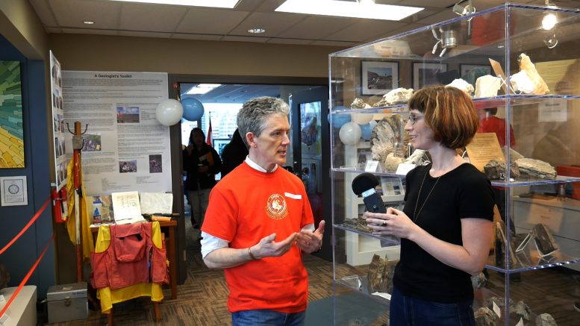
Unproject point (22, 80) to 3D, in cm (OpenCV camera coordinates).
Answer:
(-220, -67, 396)

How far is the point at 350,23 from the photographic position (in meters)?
4.35

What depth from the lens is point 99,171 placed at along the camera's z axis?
15.4ft

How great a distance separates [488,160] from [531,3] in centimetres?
238

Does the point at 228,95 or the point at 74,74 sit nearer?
the point at 74,74

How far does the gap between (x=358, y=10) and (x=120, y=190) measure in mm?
2798

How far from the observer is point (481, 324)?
7.05 ft

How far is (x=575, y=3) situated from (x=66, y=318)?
4.71 meters

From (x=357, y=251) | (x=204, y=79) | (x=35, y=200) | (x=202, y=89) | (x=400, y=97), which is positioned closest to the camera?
(x=400, y=97)

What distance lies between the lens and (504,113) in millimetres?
1960

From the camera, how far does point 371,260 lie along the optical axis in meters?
2.99

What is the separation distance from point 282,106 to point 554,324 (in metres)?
1.61

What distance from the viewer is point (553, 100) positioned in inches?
81.3

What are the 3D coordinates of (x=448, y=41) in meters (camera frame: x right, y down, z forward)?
(0.77, -0.60, 2.37)

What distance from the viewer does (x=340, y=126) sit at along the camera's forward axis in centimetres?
310

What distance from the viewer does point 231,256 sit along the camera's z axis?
1577 mm

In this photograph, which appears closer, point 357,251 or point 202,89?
point 357,251

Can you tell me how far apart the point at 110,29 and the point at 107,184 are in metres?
1.46

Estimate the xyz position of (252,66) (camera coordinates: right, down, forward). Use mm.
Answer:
(-397, -1033, 5145)

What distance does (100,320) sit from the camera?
3.96 metres

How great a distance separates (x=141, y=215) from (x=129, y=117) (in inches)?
39.2

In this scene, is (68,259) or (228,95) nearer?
(68,259)

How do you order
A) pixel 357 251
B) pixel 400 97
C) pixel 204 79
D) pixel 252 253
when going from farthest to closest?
pixel 204 79 → pixel 357 251 → pixel 400 97 → pixel 252 253
